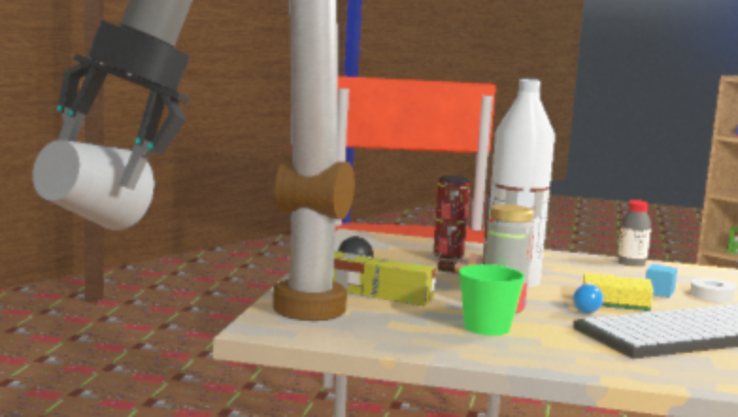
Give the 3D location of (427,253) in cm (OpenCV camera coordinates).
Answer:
(9.9, 7.7, 190.5)

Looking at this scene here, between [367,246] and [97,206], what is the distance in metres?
0.789

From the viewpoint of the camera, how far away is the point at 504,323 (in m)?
1.477

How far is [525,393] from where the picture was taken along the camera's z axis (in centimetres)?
133.7

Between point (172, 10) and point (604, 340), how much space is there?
758mm

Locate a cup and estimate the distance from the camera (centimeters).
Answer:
[489,297], 145.7 centimeters

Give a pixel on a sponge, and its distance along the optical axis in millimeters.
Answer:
(623,291), 1635 millimeters

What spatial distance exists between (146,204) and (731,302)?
1.030 meters

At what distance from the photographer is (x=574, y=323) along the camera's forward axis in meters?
1.522

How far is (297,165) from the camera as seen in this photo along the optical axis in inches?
58.08

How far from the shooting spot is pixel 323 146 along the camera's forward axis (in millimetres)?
1459

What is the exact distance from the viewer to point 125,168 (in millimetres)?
980

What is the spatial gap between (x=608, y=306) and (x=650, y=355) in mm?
223

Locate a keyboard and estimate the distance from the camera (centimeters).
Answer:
(687, 331), 149.1 centimeters

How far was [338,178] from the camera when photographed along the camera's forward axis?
1.467 meters

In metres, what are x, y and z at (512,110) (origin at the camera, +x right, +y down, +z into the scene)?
(0.216, -0.147, 1.703)

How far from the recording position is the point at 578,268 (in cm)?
186.3
